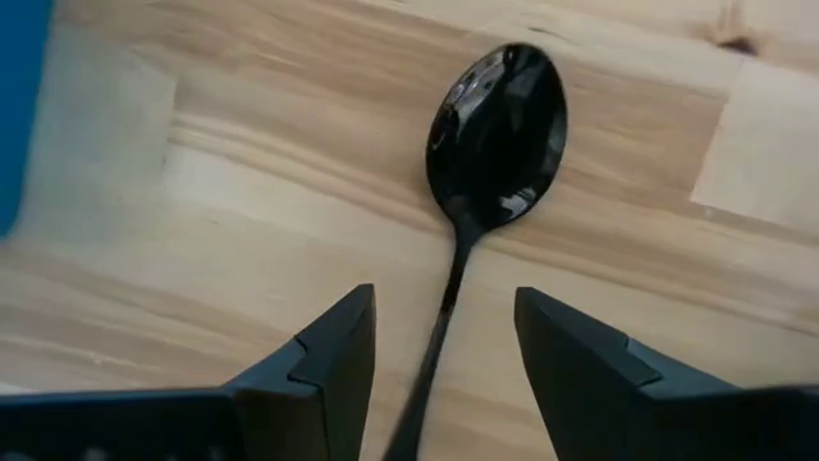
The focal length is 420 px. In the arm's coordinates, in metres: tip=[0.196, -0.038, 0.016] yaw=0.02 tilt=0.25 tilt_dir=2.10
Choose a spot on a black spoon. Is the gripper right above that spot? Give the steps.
Black spoon: pixel (497, 128)
Where the gripper would land: (459, 273)
Error right in the picture ≈ 0.010 m
Error up in the picture ≈ 0.047 m
Picture right, in the arm's axes = (cos(yaw), sin(yaw)) = (cos(0.02), sin(0.02)) = (1.000, 0.020)
Picture up, in the arm's axes = (-sin(yaw), cos(yaw)) = (-0.020, 1.000)
Move = error right × picture right + error up × picture up = 0.010 × (1.000, 0.020) + 0.047 × (-0.020, 1.000) = (0.009, 0.047) m
Goal = tip + move = (0.196, -0.038) + (0.009, 0.047) = (0.205, 0.009) m
Distance to move = √(0.009² + 0.047²) = 0.048 m
Lined up (within 0.02 m)? 0.048 ≥ 0.02, so no
